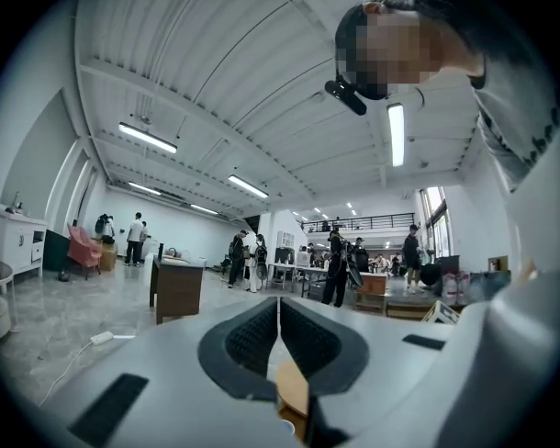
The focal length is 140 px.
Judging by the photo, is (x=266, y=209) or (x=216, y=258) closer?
(x=266, y=209)

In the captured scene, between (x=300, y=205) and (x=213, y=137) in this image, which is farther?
(x=300, y=205)

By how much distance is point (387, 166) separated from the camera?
2.301 meters

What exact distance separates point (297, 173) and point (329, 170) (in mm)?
705

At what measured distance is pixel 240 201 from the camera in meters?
4.901

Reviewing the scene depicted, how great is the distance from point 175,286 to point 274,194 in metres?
3.596

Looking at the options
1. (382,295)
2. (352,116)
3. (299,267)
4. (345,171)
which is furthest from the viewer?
(299,267)

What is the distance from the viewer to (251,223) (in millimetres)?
5746

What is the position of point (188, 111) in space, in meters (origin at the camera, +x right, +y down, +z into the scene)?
(-1.243, -1.563, 1.370)

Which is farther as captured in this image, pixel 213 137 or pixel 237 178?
pixel 237 178

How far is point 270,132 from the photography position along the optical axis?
6.624 ft

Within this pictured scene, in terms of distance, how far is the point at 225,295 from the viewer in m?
2.692

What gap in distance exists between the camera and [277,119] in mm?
1770

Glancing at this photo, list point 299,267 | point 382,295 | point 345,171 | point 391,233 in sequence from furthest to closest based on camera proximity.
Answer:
point 391,233, point 299,267, point 345,171, point 382,295

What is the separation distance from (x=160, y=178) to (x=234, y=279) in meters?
3.985

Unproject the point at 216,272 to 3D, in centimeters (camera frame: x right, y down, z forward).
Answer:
(-282.4, 213.6, 555.1)

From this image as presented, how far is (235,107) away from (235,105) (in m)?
0.046

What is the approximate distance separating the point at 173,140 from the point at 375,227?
7937 mm

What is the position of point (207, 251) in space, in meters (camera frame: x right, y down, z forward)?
(-3.044, 1.140, 5.336)

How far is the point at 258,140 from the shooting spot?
221.2 cm

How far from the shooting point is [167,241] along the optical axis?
14.309 ft

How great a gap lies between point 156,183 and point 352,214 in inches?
322.14

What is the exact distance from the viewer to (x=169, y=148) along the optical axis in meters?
1.865
